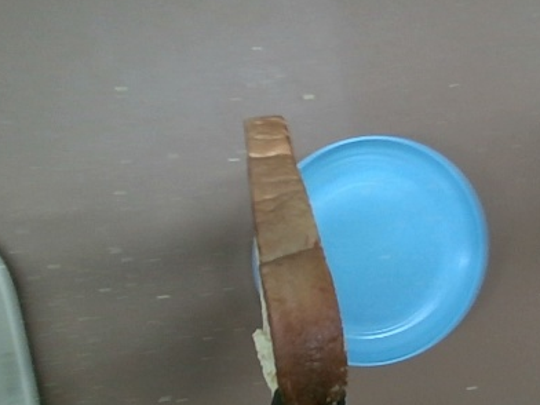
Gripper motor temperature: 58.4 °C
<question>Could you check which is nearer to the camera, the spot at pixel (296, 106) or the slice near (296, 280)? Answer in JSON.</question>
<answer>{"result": "slice near (296, 280)"}</answer>
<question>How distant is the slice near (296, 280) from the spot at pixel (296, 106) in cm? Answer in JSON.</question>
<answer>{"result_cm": 33.2}</answer>
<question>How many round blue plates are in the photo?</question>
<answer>There is one round blue plate.</answer>
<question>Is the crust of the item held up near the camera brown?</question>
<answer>Yes, it is brown.</answer>
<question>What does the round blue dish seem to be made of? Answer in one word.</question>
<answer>Plastic</answer>
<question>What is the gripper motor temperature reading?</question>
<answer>58.4 °C</answer>
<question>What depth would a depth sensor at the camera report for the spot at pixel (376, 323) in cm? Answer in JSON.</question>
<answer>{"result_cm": 46.6}</answer>
